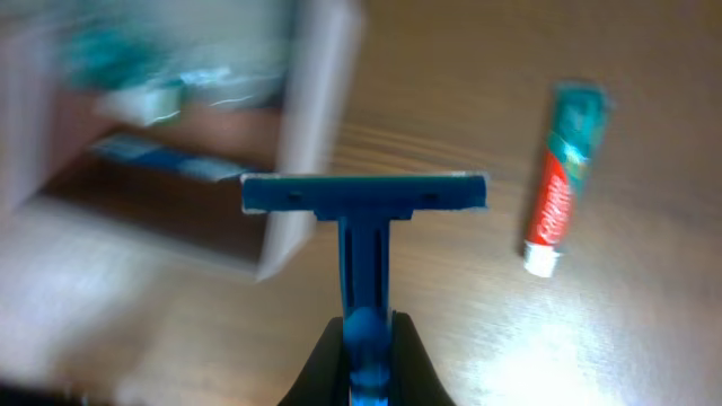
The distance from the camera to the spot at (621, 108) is 27.9 cm.
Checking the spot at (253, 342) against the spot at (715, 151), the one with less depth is the spot at (715, 151).
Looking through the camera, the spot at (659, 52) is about 26.8 cm away.
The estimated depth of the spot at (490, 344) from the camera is 33.2 cm.
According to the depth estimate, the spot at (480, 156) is 30.1 cm from the camera.
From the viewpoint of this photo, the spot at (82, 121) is 28.8 cm away.
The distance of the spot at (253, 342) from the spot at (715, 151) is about 42.8 cm.
